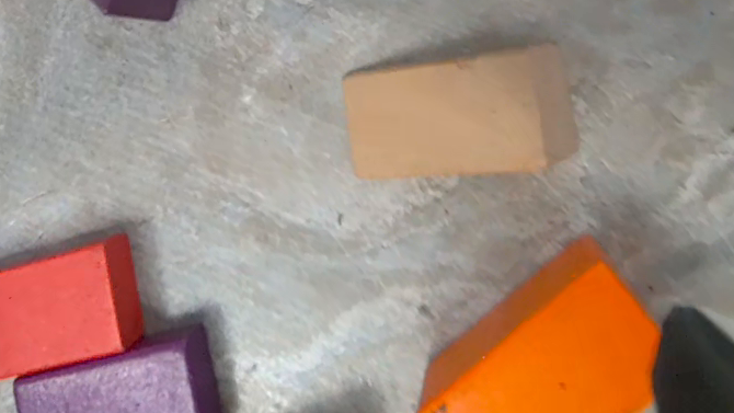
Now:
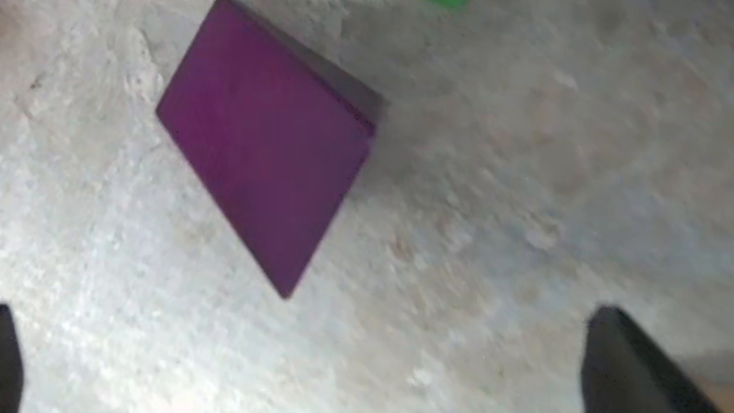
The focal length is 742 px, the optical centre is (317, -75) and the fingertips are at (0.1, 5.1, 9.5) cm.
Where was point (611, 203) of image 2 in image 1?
out of view
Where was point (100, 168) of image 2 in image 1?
[43, 17]
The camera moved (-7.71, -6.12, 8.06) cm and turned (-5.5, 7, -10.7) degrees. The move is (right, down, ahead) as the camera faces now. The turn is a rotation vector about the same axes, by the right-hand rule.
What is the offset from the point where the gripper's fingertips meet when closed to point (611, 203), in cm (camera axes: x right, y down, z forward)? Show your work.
Match in image 1: out of view, so can't triangulate
Depth by eye ≈ 14.3 cm
Right of the camera ≈ 5.7 cm
Down from the camera ≈ 5.0 cm
From the fingertips = (right, down, depth) − fingertips = (5.7, 5.0, 14.3) − (0.1, 5.1, 9.5) = (5.6, -0.1, 4.8) cm
Between the fingers? no
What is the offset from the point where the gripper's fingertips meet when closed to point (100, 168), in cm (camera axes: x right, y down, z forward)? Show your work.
Match in image 1: (43, 17)
Lens distortion: small
With the camera's turn undone = (43, 17) rotated by (5.5, -7, 10.7) degrees = (-70, -115)
Shift in y = -115 − 168 = -283 px
Pixels from centre = -115 − (-75) = -40 px
Depth = (focal length × move down − pixels from centre × move ahead) / shift = (742 × (-6.12) − (-40) × 8.06) / (-283) = (-4541.04 − (-322.4)) / (-283) = -4218.64 / (-283) = 14.9 cm
Right of the camera ≈ -4.4 cm
Down from the camera ≈ 4.5 cm
From the fingertips = (right, down, depth) − fingertips = (-4.4, 4.5, 14.9) − (0.1, 5.1, 9.5) = (-4.5, -0.6, 5.4) cm
Between the fingers? no
